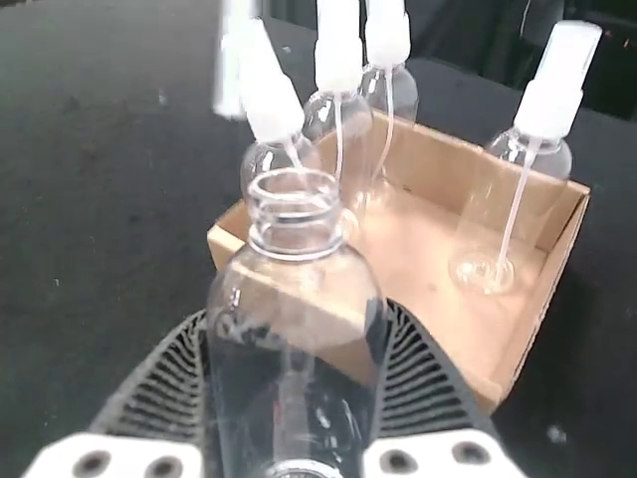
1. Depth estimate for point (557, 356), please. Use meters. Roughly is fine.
0.23 meters
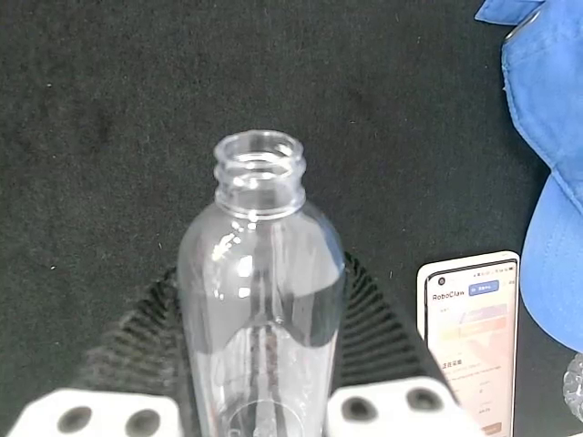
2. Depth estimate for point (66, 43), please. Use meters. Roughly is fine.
0.18 meters
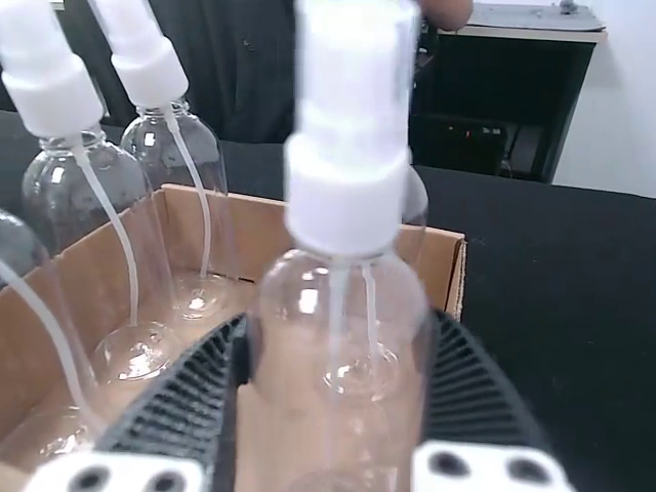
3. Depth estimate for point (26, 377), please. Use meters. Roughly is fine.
0.17 meters
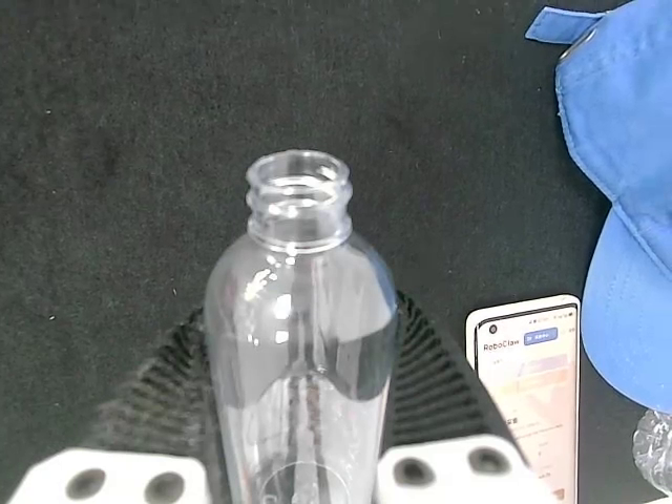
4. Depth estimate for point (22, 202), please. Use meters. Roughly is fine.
0.19 meters
